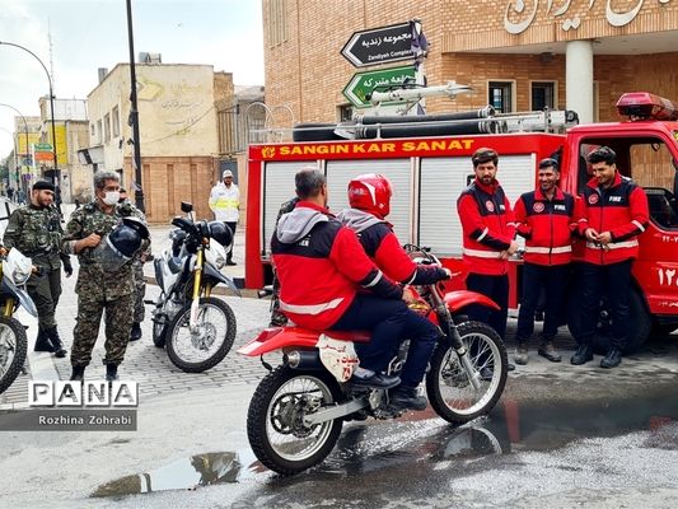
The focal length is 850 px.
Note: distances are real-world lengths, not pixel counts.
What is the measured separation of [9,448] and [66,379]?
1908 mm

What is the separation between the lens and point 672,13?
15480mm

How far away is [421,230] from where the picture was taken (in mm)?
8695

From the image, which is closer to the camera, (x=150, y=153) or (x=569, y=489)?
(x=569, y=489)

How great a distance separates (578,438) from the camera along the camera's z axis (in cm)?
557

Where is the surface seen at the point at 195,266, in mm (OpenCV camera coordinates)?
(-1354, 114, 8017)

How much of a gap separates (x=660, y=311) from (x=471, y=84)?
11042mm

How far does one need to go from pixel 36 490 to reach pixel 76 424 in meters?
1.34

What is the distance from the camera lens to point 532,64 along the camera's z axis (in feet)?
60.3

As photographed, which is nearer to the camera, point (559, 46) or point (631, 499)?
point (631, 499)

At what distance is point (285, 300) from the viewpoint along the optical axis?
5117 millimetres

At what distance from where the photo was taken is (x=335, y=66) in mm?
22234

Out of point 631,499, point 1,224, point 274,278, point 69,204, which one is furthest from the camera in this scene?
point 69,204

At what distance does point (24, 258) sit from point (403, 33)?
248 inches

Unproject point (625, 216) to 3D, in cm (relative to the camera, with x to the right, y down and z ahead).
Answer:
(252, -33, 749)

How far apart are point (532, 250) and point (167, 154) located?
3041cm

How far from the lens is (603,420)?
19.6 ft

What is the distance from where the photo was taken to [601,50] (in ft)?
57.9

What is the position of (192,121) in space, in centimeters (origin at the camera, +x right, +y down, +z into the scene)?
(-632, -575, 3679)

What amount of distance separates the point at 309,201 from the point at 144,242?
2.35m

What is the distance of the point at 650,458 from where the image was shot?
16.8 feet

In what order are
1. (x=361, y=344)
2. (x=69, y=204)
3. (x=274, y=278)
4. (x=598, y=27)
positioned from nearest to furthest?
(x=361, y=344)
(x=274, y=278)
(x=598, y=27)
(x=69, y=204)

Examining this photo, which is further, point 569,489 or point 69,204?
point 69,204
